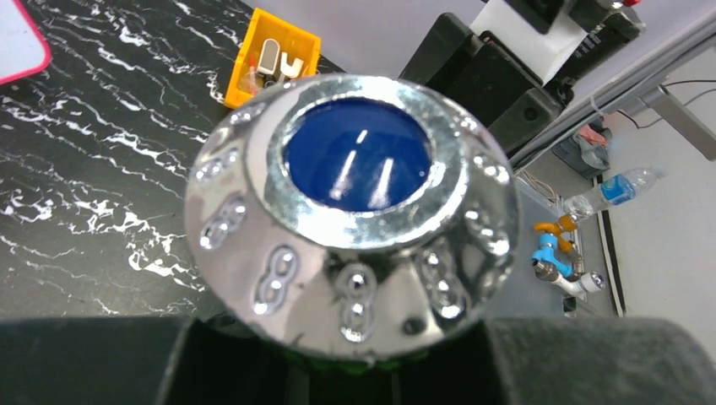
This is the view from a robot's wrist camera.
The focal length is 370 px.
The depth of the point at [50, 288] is 37.0 centimetres.
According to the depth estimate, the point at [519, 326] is 4.1 centimetres from the camera.
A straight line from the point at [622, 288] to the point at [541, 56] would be 270.8 centimetres long.
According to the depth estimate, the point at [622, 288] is 229.2 centimetres from the camera.
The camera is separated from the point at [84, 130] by 45.7 centimetres.
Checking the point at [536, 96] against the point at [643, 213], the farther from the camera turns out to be the point at [643, 213].
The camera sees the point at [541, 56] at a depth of 20.7 centimetres.
